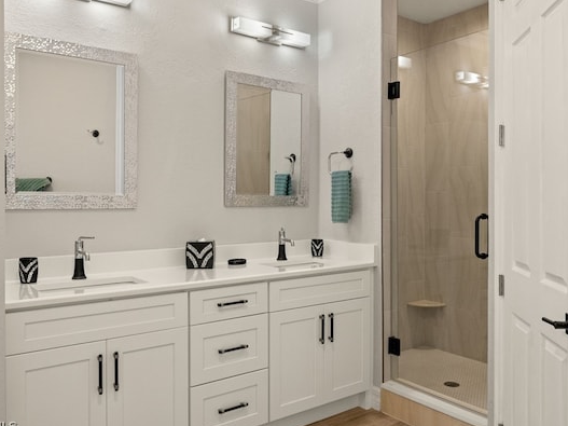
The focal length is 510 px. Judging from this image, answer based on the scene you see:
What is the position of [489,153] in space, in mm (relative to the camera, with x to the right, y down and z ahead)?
(874, -252, 2174)

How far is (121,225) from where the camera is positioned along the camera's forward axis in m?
2.80

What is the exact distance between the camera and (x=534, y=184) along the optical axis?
180cm

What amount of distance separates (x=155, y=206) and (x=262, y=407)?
1236 mm

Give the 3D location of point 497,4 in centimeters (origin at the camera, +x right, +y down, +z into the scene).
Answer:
(87, -85, 209)

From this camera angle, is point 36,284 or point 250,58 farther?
point 250,58

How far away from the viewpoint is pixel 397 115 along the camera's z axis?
3170 millimetres

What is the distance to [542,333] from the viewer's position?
1.72 m

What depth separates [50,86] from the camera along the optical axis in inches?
101

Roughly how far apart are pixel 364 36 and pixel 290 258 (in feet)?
4.98

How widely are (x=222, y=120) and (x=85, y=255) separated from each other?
117cm

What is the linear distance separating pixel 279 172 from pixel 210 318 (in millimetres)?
1298

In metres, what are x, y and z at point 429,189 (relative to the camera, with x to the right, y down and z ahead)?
(0.91, -0.15, 3.19)

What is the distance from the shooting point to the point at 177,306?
7.75 ft

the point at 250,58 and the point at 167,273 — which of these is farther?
the point at 250,58

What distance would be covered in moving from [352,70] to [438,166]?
839mm

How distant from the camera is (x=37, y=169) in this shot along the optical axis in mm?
2539

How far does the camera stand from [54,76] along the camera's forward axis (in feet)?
8.47

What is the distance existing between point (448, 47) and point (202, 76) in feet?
4.95

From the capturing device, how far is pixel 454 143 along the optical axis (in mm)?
3135

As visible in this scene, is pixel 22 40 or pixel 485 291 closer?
pixel 22 40
